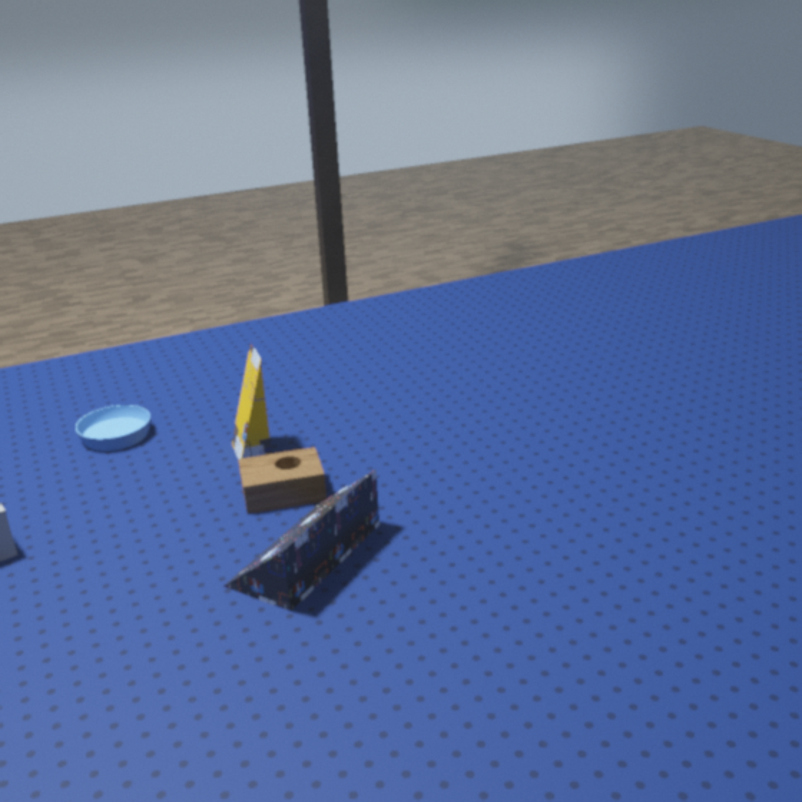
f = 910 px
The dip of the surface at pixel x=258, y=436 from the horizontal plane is 90°.
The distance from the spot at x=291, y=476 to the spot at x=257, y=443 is 9 cm.
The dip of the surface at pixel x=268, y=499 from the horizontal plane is 90°.
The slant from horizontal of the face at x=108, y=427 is 1°.
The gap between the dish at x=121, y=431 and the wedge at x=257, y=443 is 9 cm.
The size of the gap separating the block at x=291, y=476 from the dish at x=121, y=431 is 15 cm.
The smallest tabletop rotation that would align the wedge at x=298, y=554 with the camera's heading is 31°.
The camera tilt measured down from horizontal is 26°.
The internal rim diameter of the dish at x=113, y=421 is 7 cm.
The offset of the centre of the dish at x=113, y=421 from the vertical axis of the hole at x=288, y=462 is 23 cm.
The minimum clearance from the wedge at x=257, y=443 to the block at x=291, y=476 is 4 cm.
